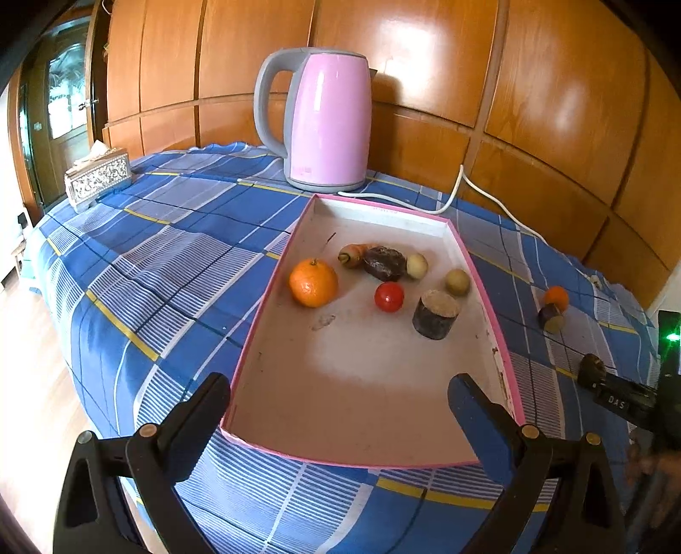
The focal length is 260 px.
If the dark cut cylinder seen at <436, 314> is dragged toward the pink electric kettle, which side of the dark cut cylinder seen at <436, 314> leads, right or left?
Left
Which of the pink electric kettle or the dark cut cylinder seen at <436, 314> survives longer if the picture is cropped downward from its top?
The dark cut cylinder
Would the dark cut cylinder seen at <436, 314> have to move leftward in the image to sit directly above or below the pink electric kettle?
Yes
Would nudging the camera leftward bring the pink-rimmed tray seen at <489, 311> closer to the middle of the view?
No
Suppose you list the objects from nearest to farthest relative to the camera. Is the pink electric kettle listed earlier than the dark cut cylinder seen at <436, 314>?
No
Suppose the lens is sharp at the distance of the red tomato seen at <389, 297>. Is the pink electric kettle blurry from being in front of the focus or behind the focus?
Behind the focus
